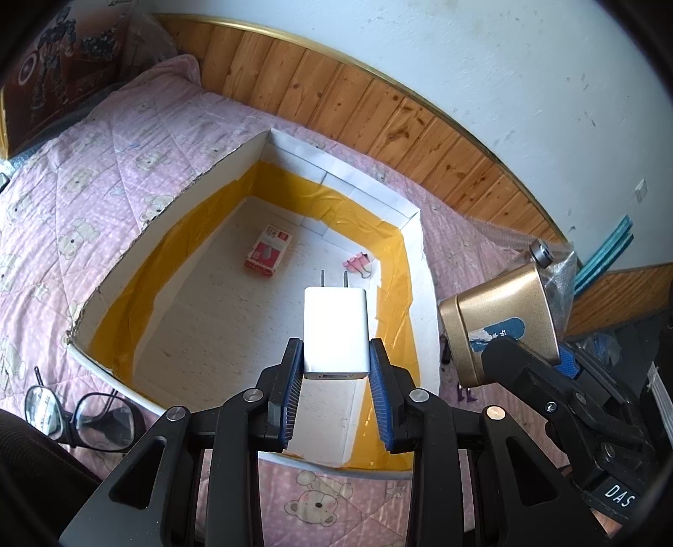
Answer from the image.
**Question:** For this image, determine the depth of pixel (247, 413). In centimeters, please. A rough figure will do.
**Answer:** About 7 cm from the camera.

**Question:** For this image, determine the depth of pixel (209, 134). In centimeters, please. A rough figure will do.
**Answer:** About 42 cm from the camera.

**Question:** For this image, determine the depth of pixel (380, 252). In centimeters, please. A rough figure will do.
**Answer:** About 38 cm from the camera.

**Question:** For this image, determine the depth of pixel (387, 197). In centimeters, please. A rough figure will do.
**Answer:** About 32 cm from the camera.

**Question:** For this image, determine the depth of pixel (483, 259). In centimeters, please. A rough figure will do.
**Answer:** About 65 cm from the camera.

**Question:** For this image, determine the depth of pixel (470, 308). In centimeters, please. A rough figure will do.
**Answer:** About 10 cm from the camera.

